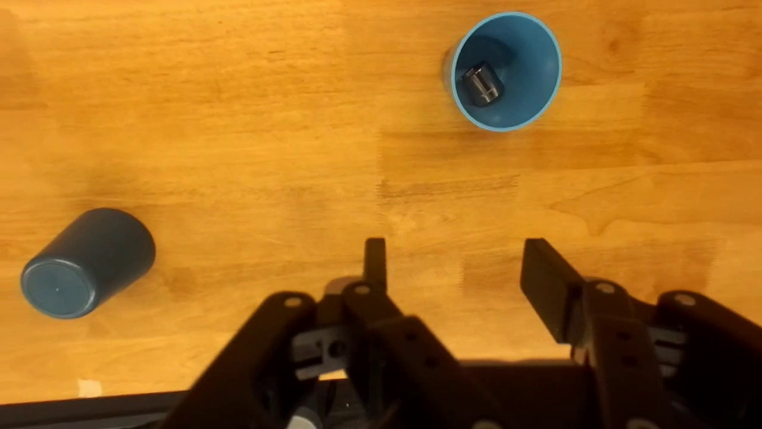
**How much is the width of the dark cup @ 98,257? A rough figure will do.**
around 0.07 meters

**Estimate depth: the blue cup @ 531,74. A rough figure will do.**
around 0.33 meters

